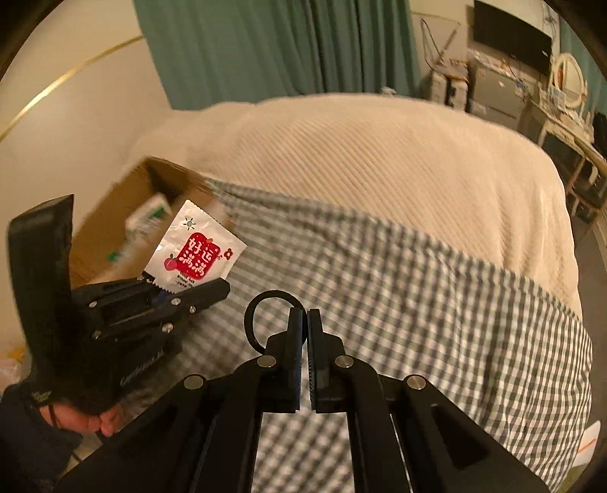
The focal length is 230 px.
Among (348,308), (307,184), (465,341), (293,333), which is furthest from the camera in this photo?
(307,184)

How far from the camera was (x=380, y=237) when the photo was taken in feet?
1.071

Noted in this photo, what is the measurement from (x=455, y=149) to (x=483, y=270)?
0.776ft

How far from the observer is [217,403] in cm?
6.4

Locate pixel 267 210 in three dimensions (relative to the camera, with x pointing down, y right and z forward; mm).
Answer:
(-79, -58, 404)

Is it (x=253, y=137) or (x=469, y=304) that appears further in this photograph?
(x=253, y=137)

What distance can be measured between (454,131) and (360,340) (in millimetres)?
440

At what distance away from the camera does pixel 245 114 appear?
1.743 ft

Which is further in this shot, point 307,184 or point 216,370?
point 307,184

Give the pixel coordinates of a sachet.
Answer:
(195, 252)

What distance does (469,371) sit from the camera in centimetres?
18.3

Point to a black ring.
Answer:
(250, 314)

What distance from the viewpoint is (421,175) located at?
0.333 meters

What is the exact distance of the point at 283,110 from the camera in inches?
19.41

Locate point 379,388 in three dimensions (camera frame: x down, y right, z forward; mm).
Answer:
(43, 26, 64)

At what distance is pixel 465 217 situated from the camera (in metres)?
0.296

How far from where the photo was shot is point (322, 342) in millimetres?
92

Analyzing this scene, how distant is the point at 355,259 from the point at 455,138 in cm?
32.8

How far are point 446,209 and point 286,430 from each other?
1.260 feet
